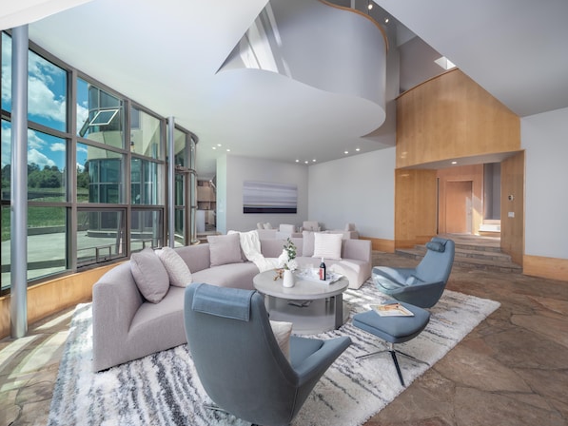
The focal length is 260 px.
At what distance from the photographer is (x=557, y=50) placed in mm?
2930

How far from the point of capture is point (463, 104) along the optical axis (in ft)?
19.1

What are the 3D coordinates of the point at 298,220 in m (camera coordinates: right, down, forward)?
(0.57, 0.29, 10.38)

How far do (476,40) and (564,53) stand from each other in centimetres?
119

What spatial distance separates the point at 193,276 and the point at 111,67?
2.91m

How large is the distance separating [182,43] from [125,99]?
88.7 inches

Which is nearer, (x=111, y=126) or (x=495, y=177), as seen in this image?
(x=111, y=126)

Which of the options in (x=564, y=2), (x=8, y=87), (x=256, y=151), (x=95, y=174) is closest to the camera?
(x=564, y=2)

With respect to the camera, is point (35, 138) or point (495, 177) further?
point (495, 177)

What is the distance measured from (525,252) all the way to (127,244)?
7472mm

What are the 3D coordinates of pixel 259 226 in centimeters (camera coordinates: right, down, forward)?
(-78, 44, 825)

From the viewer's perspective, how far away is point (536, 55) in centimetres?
303

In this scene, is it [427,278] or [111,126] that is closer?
[427,278]

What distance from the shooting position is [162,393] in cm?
180

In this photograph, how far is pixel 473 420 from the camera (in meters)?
1.59

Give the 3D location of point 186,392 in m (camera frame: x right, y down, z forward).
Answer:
(-0.67, 1.24, 1.81)

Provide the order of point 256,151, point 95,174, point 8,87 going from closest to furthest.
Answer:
point 8,87 < point 95,174 < point 256,151

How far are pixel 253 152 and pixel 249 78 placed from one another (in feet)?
15.4

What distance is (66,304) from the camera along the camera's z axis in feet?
11.0

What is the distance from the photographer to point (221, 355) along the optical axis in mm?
1190

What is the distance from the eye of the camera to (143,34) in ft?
8.91

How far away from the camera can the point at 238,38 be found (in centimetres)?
282

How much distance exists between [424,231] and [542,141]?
374 cm
